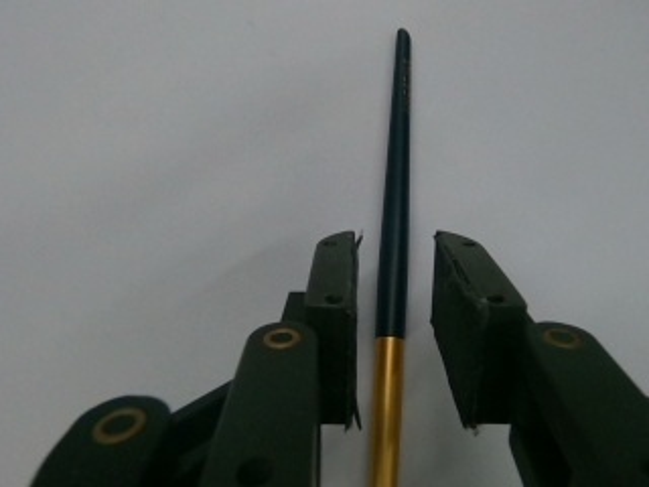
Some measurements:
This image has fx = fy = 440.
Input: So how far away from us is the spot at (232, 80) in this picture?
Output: 156 mm
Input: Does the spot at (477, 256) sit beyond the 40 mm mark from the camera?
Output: Yes
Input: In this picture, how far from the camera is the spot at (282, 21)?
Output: 165 mm
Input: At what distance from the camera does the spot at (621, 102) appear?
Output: 140 mm
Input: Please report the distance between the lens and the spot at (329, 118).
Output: 146 mm
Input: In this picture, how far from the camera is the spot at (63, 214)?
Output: 140 mm
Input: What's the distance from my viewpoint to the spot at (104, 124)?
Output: 152 mm
